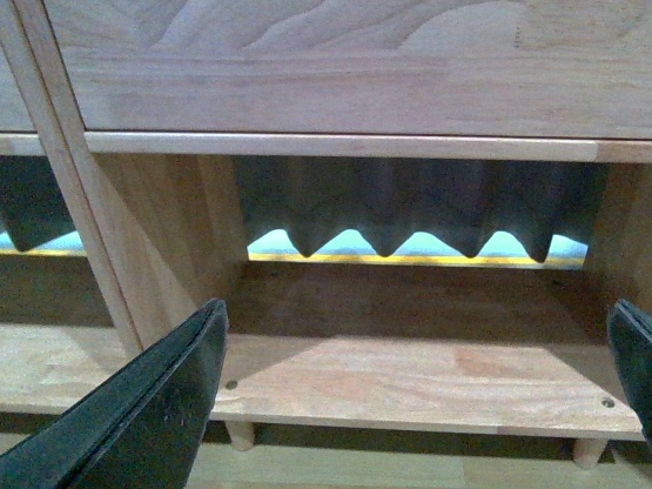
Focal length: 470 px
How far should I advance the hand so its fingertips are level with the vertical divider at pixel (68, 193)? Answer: ~28.1 cm.
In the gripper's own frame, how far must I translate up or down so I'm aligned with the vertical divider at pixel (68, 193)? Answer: Down 11.8 cm.
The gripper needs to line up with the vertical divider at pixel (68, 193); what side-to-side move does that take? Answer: Left 27.7 cm.
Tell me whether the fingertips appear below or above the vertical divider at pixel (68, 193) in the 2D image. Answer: Below.
